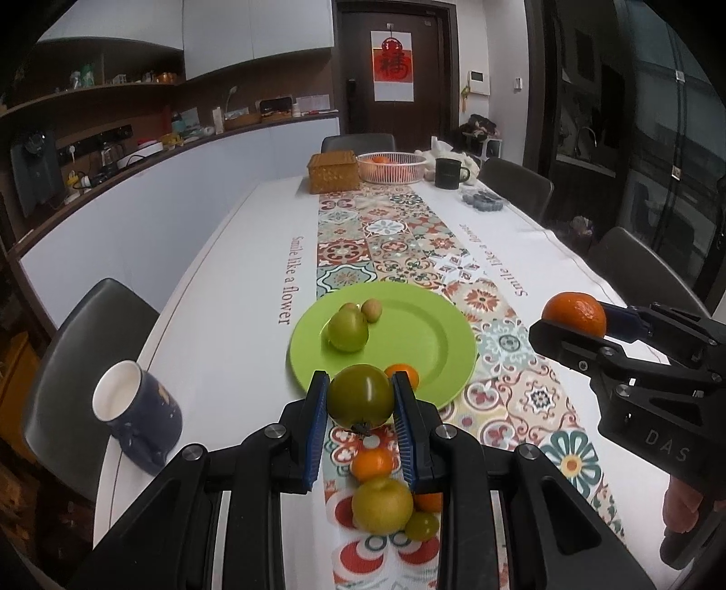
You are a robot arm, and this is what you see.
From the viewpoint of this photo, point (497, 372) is 30 cm away.
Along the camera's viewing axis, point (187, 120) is 150 cm out.
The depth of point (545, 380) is 28 cm.
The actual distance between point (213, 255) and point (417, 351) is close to 50 cm.
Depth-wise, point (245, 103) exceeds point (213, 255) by 97 cm.
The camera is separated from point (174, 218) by 112 cm.
